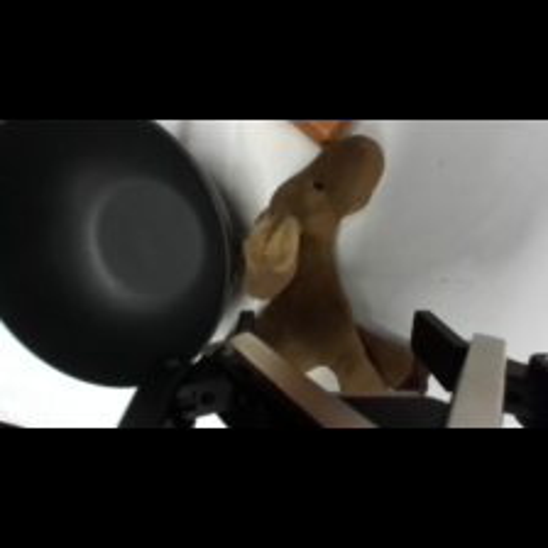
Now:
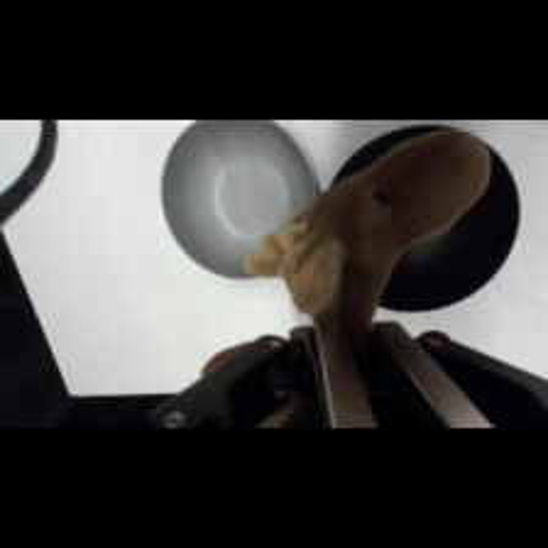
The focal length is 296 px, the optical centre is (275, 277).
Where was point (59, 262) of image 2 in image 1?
out of view
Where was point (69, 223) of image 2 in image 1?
out of view
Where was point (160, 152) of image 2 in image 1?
out of view
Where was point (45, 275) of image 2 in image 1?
out of view
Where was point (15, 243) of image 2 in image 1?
out of view
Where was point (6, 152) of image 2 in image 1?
out of view
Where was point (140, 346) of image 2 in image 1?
out of view
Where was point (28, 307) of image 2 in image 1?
out of view
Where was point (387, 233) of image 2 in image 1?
moved
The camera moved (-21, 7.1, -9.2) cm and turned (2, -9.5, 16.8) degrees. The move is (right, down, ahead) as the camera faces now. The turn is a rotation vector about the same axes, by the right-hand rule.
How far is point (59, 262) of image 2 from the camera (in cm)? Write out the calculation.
Match in image 1: out of view, so can't triangulate
Estimated depth ≈ 46.8 cm
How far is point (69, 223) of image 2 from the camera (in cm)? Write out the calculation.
Match in image 1: out of view, so can't triangulate
Estimated depth ≈ 44.3 cm
